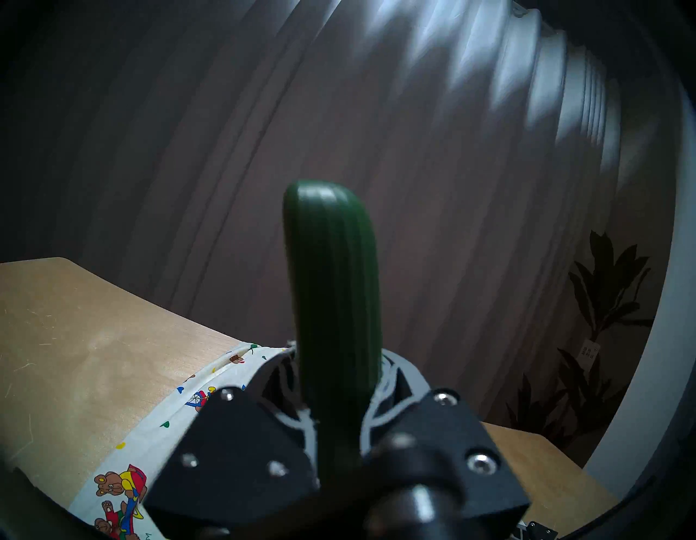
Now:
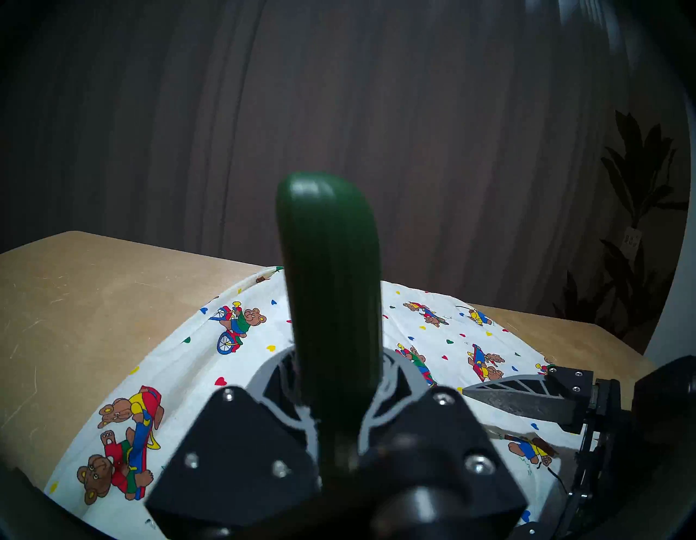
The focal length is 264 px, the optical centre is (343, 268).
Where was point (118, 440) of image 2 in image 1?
[115, 509]
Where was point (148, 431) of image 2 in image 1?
[134, 504]
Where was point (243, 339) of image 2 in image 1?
hidden
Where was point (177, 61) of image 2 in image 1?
[200, 110]
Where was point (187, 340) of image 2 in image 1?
[166, 424]
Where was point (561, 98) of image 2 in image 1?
[538, 214]
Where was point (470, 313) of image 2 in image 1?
hidden
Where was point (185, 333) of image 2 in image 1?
[165, 414]
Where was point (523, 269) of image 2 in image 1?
[482, 367]
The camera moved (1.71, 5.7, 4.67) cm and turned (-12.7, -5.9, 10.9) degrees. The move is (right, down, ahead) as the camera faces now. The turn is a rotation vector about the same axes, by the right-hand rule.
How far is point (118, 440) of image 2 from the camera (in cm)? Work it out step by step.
Match in image 1: (115, 509)
Lens distortion: too large to triangulate
Depth by eye ≈ 11.0 cm
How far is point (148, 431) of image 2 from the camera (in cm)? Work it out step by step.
Match in image 1: (134, 504)
Lens distortion: too large to triangulate
Depth by eye ≈ 13.1 cm
